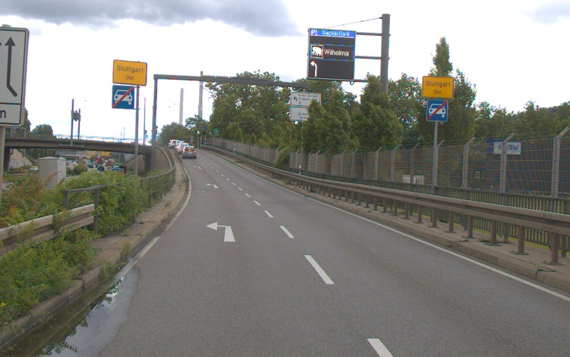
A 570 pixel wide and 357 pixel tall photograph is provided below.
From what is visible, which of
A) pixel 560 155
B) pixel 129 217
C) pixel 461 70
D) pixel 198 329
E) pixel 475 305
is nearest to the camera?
pixel 198 329

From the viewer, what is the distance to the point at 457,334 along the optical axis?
6758mm

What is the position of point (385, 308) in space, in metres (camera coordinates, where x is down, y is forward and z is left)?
(1.43, 7.87, -1.15)

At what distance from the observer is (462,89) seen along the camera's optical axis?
22.0 metres

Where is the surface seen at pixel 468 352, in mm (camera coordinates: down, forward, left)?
(1461, 6071, -1619)

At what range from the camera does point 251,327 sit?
6.78m

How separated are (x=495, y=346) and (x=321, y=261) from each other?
18.3ft

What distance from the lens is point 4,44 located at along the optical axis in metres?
11.3

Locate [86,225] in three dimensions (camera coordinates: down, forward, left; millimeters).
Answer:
(709, 10665, 3167)

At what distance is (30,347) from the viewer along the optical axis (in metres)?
6.48

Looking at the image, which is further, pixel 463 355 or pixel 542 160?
pixel 542 160

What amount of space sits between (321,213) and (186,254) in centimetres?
1167

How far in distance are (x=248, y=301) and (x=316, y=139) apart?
3756 cm

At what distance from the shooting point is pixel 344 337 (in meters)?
6.44

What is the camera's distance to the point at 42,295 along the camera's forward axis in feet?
22.9

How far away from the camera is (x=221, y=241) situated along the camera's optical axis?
14465 millimetres

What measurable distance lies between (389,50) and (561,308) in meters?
27.2

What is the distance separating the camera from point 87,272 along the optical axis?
8.94m

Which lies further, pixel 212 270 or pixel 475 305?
pixel 212 270

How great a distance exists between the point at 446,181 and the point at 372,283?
13.5 metres

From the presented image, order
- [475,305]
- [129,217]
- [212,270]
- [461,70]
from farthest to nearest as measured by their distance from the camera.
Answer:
[461,70], [129,217], [212,270], [475,305]

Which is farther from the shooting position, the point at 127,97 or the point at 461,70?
the point at 461,70

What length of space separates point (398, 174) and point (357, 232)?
845 centimetres
